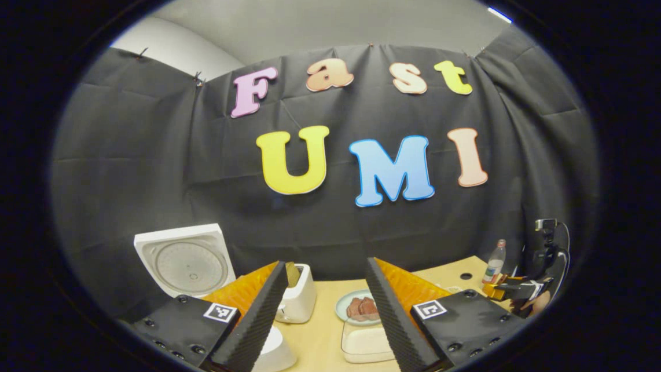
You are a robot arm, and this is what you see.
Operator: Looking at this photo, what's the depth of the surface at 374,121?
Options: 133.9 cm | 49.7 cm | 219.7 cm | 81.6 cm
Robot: 81.6 cm
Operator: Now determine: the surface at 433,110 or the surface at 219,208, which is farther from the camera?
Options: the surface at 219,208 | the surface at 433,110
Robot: the surface at 219,208
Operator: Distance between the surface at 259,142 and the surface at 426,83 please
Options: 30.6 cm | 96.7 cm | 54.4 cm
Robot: 96.7 cm
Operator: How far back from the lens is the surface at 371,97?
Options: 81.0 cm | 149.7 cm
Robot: 81.0 cm
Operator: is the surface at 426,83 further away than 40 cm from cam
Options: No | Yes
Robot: Yes
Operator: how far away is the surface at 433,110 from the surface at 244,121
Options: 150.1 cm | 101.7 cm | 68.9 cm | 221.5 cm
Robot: 101.7 cm
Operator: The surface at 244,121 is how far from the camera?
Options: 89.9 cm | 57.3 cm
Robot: 89.9 cm
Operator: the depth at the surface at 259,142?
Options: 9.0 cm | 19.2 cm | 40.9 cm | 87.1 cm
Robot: 87.1 cm
